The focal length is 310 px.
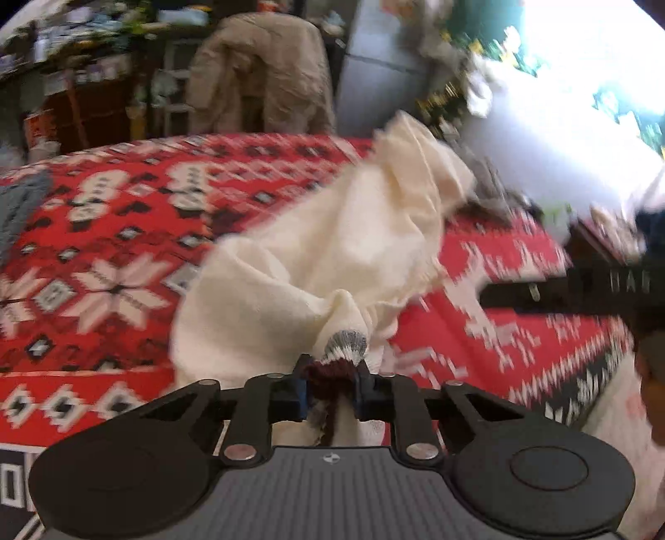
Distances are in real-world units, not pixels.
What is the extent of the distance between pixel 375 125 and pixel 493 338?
1.575m

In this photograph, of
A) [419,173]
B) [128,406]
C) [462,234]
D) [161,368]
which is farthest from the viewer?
[462,234]

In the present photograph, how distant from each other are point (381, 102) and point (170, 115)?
1174 millimetres

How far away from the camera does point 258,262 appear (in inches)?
7.28

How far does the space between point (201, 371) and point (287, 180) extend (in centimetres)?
27.9

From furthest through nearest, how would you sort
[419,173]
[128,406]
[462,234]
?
1. [462,234]
2. [419,173]
3. [128,406]

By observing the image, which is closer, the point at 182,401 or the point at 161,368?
the point at 182,401

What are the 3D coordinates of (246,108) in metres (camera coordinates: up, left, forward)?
(0.682, 0.317, 0.976)

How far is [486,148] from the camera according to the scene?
3.858 feet

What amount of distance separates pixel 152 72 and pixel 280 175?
52.31 inches

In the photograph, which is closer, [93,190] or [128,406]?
[128,406]

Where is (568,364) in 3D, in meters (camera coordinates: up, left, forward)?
(-0.071, -0.234, 0.236)

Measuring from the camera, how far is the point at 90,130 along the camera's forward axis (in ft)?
3.580

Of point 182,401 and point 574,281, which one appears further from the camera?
point 574,281

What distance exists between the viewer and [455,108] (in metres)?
1.201

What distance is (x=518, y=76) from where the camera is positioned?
2.758 feet

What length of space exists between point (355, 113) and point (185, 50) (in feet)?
3.336

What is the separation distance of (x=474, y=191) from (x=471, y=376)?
1.041 feet

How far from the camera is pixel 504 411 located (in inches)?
2.95

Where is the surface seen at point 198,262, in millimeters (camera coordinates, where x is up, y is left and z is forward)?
(24, 110, 239)

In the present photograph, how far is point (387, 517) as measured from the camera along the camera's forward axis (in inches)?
1.69

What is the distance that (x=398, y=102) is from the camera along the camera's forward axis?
1428 mm

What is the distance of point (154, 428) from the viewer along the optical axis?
6.2cm
